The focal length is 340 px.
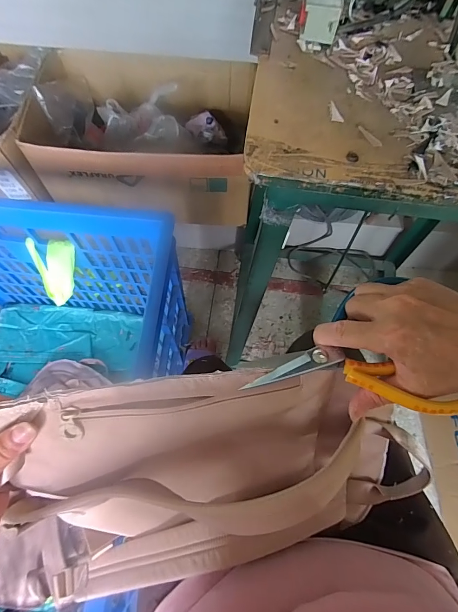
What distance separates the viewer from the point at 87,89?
3.022 feet

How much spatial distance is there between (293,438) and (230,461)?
7.2cm

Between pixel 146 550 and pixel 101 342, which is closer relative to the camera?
pixel 146 550

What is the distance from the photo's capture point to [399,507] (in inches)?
14.56

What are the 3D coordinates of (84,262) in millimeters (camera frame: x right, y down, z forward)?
(-333, -101, 780)

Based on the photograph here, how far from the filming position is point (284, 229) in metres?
0.44

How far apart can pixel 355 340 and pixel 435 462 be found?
2.821 ft

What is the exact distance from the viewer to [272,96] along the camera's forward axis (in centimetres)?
38.2

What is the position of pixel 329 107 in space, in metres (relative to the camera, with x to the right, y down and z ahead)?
(0.112, -0.222, 0.380)

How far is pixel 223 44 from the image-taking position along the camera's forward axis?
0.57 metres

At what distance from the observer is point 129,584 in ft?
1.22

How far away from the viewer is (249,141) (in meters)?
0.35

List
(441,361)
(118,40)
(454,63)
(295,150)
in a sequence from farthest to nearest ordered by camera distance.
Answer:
(118,40) > (454,63) > (295,150) > (441,361)

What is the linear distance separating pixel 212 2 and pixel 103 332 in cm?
83.8

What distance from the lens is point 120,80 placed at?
36.92 inches

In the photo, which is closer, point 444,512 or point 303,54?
point 303,54

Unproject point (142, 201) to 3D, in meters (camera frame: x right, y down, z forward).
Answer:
(-0.220, -0.266, 0.866)

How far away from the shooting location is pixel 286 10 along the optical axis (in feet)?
1.47

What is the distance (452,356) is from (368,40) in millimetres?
420

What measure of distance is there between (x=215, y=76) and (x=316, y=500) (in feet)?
3.23

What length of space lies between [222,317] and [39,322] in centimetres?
56.6

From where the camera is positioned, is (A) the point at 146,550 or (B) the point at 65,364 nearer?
(A) the point at 146,550

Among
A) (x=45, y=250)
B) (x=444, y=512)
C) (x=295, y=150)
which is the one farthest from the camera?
(x=444, y=512)
